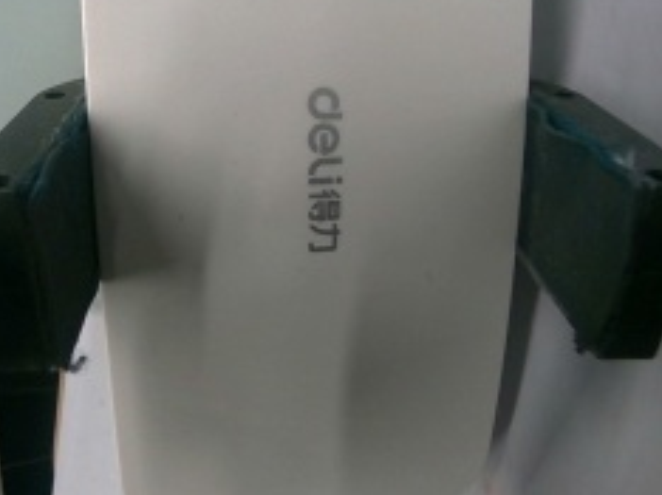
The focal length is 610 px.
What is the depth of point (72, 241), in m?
0.079
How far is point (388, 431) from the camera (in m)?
0.093
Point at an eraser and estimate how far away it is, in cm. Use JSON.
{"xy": [301, 162], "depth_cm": 8.5}
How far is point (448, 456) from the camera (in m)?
0.095
